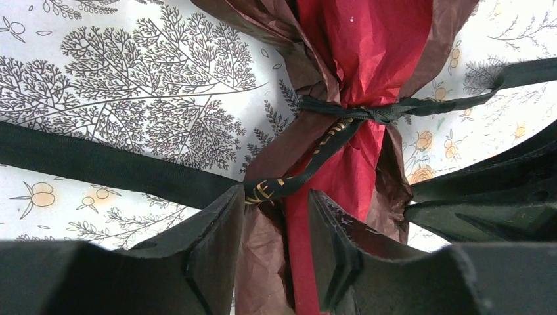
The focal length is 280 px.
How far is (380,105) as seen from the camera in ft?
0.49

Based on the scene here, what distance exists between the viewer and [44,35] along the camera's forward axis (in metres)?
0.15

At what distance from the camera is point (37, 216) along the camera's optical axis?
0.17m

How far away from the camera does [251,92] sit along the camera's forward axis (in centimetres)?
19.3

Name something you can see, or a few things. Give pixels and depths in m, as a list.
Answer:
- black ribbon (98, 164): 0.169 m

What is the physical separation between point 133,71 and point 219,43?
54mm

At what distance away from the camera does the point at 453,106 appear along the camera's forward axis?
242 mm

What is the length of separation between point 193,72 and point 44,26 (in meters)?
0.08

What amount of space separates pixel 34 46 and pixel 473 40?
0.33m

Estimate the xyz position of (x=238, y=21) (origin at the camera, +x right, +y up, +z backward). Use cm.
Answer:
(-2.5, 8.4, -17.0)

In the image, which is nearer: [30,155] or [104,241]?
[30,155]

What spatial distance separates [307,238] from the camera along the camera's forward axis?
164 millimetres

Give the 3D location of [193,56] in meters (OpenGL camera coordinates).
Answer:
(-0.054, 0.065, -0.175)

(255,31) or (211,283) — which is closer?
(211,283)

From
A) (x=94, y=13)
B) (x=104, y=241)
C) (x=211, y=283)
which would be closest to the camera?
(x=211, y=283)

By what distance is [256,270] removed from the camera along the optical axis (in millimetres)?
172

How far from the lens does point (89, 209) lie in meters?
0.17

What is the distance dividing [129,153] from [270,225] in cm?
9.8
